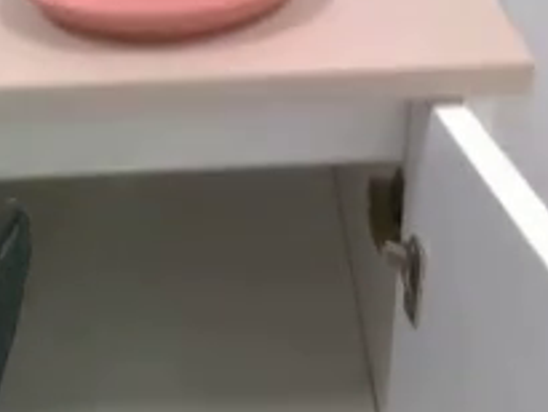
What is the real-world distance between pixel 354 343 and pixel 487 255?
0.380 meters

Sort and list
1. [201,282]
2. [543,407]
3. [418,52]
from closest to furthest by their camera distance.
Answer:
[543,407] → [418,52] → [201,282]

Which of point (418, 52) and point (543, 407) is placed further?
point (418, 52)

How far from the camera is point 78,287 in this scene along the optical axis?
2.696 feet

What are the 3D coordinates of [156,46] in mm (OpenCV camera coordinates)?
(-58, -79, 442)

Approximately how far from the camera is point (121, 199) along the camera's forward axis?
3.021 feet

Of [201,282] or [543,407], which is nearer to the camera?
[543,407]

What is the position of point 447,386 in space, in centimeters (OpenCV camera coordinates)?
(9.4, 9.8, 46.4)

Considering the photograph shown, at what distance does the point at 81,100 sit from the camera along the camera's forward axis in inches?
16.33

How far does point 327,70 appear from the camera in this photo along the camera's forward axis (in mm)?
416

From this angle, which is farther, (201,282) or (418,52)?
(201,282)

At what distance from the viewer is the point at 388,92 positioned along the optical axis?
16.59 inches

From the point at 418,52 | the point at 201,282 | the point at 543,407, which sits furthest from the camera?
the point at 201,282

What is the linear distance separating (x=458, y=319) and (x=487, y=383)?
42 mm

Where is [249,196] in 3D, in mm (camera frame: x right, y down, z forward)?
(-24, -9, 920)

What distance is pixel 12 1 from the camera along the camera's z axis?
49.6 cm

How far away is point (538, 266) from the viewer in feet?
1.122

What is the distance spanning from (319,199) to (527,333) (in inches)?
22.05

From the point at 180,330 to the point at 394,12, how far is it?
1.314 ft

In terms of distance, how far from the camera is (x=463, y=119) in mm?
419

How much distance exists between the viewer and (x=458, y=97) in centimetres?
42.4

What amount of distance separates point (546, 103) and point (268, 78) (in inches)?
32.26

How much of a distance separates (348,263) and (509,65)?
0.438 meters
